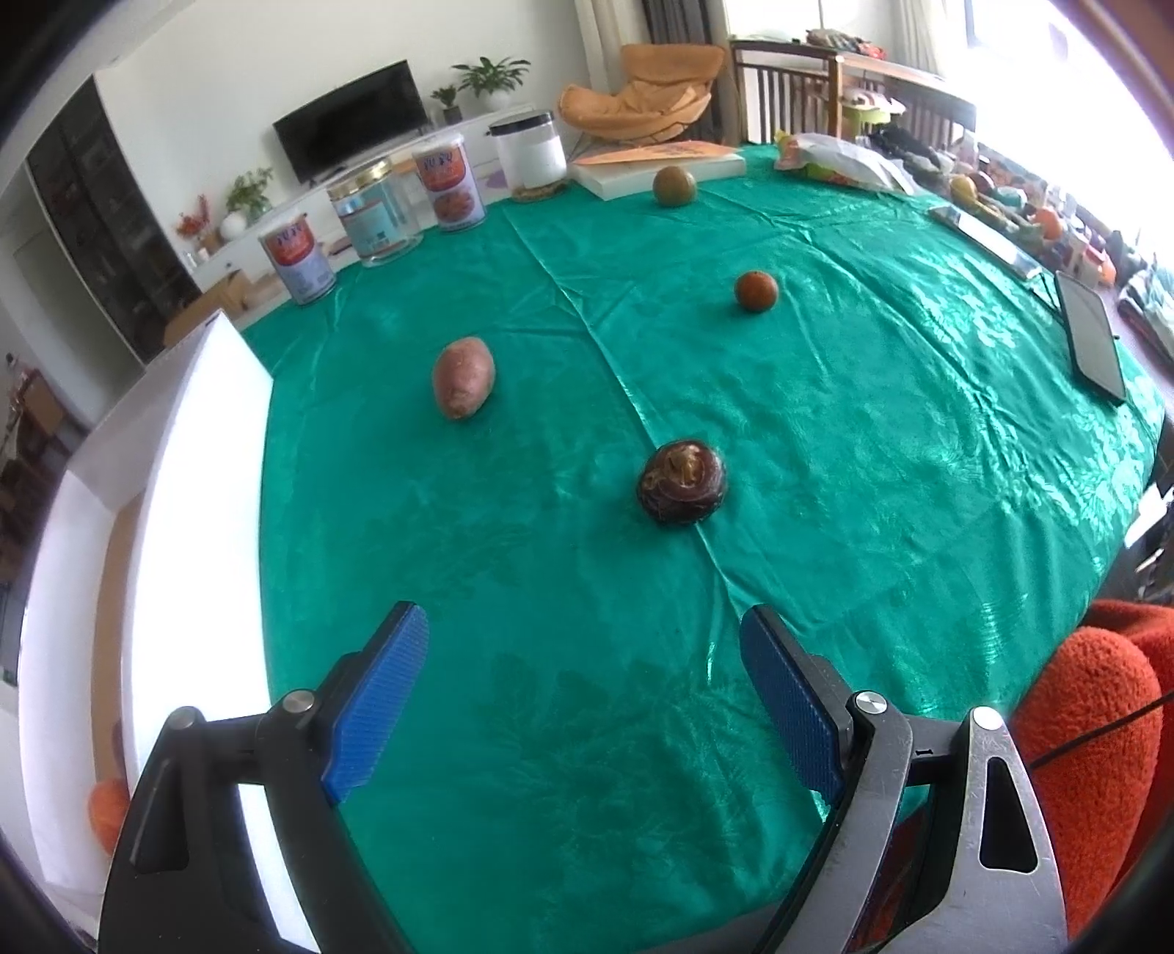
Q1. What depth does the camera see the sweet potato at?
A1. 26.2 centimeters

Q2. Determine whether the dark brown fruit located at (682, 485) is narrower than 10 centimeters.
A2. yes

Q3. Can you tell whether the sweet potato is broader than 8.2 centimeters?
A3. no

